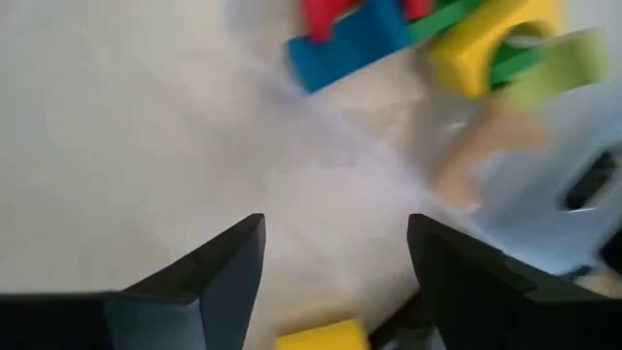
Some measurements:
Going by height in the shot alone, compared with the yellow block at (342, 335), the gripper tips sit higher.
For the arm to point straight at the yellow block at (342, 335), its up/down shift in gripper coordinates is 12.7 cm down.
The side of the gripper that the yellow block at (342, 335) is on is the right.
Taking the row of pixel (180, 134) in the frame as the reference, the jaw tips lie below it.
